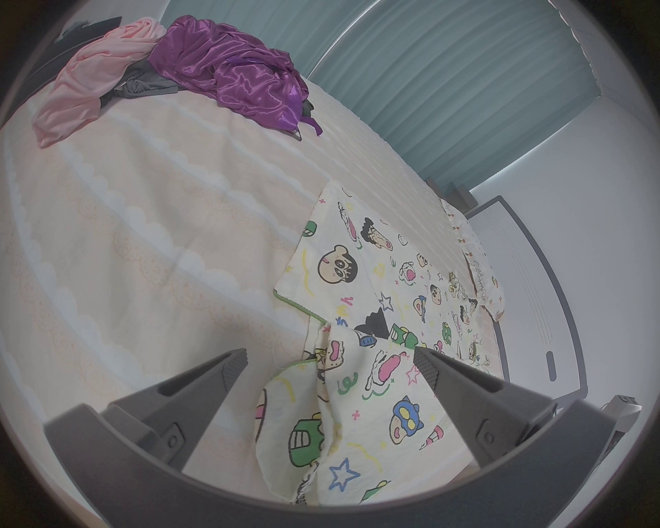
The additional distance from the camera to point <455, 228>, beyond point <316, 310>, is seven hundred thirty-eight millimetres.
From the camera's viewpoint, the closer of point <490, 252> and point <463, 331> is point <463, 331>.
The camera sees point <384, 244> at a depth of two hundred sixty-one millimetres.
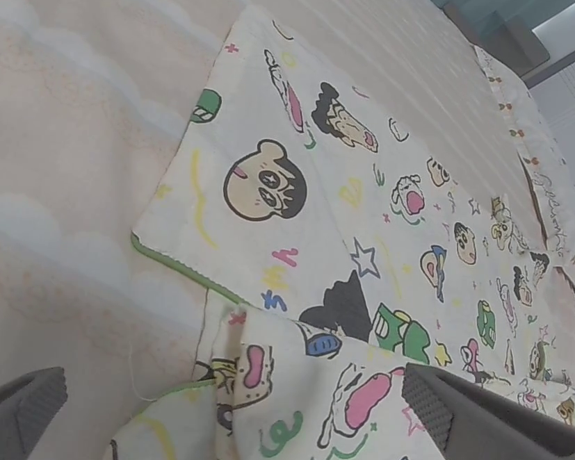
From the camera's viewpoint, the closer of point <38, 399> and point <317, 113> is point <38, 399>.
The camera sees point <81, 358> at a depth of ninety-nine millimetres.
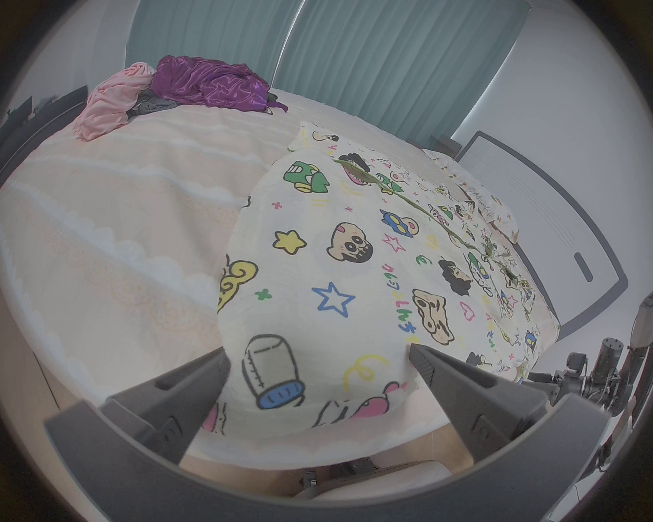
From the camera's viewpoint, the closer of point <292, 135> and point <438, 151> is point <292, 135>.
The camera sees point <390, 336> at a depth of ninety-seven millimetres.
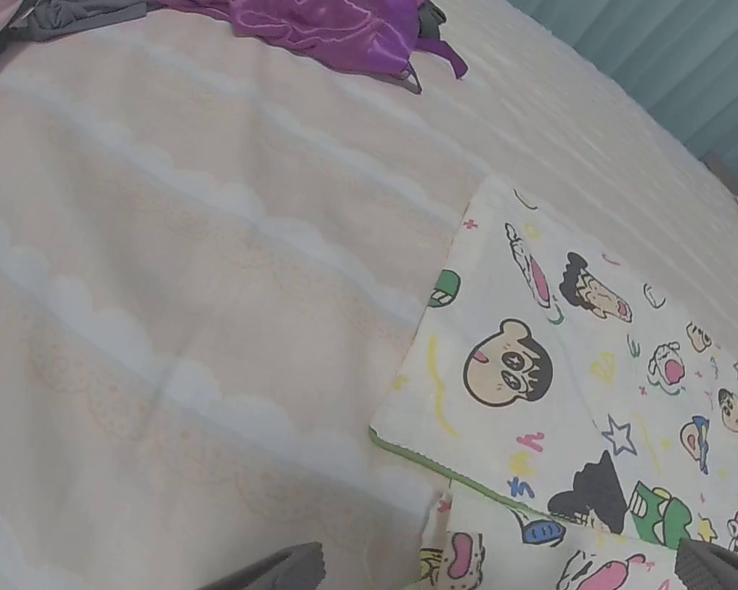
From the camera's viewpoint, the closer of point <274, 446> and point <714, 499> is point <274, 446>.
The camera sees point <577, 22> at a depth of one thousand twenty-three millimetres.
